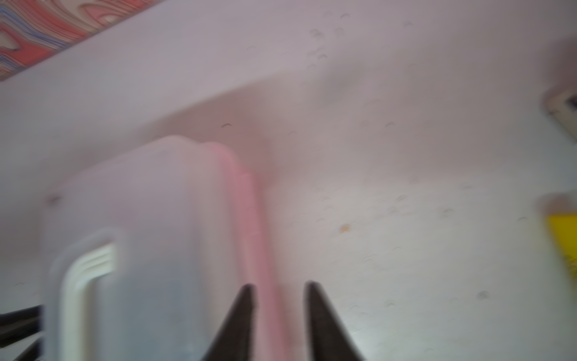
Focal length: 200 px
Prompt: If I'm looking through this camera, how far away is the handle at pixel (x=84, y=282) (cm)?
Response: 13.1 centimetres

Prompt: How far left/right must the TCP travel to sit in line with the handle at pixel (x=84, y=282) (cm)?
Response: 12.4 centimetres to the left

